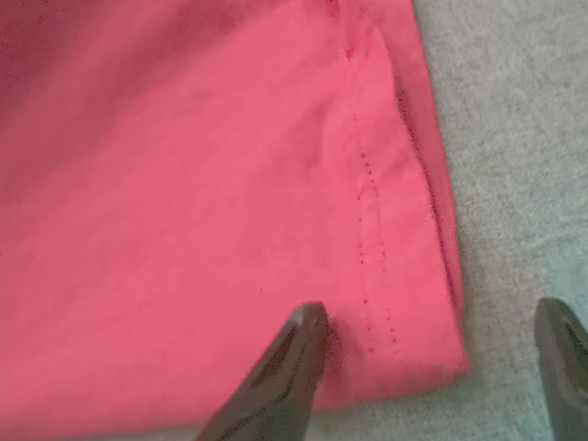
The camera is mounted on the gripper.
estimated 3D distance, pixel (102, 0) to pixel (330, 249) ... 4.6 inches
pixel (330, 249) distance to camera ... 4.7 inches
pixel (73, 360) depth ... 5.1 inches
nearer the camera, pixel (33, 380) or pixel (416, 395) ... pixel (416, 395)
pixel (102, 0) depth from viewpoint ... 7.2 inches
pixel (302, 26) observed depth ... 6.6 inches
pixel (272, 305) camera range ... 4.6 inches
